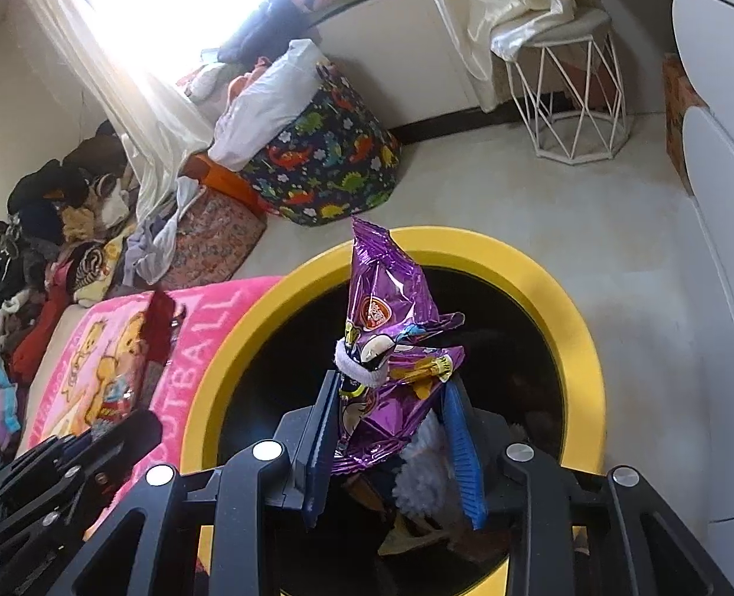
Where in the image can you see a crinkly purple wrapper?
(382, 331)
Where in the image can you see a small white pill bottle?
I don't see the small white pill bottle anywhere in the frame.
